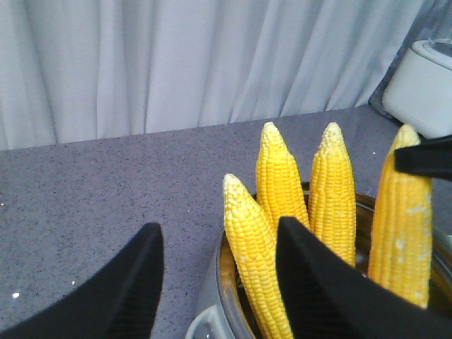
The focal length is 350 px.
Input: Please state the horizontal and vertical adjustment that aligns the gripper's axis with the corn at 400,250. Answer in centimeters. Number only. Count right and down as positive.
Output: (+10.9, +5.8)
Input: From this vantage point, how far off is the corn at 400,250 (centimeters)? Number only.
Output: 21.0
